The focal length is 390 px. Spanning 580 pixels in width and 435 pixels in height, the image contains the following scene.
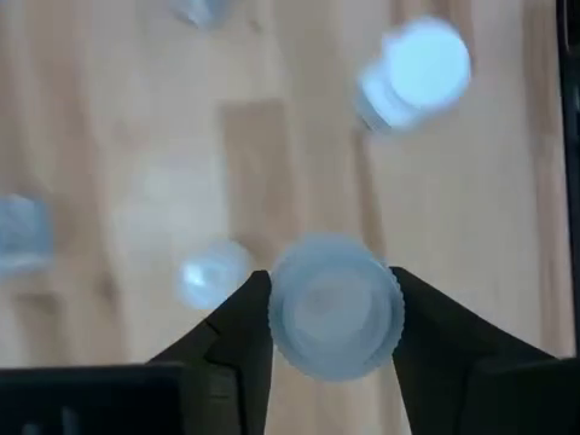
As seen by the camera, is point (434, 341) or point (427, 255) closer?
point (434, 341)

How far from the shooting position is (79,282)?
28.3cm

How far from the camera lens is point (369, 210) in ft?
0.900

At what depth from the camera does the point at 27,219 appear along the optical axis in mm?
255

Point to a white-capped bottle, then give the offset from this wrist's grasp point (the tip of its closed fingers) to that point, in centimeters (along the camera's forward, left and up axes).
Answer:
(334, 309), offset (-2.0, 0.0, -0.1)

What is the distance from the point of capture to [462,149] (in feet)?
0.882

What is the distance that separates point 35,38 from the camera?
268 mm

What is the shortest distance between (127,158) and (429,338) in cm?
25.3

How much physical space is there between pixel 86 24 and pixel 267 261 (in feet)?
0.672

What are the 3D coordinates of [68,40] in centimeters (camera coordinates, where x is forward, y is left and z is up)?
(26.7, 15.2, 12.2)

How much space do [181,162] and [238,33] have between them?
0.096 meters

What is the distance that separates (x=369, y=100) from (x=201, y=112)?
4.62 inches

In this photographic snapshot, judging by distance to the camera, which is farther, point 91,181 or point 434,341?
point 91,181

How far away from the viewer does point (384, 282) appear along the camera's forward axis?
9.0 cm

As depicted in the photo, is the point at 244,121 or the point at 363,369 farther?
the point at 244,121

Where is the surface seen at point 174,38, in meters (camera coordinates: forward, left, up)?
(0.266, 0.078, 0.122)

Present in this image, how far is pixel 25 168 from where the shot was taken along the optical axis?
0.276 meters

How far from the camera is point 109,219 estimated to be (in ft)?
0.914
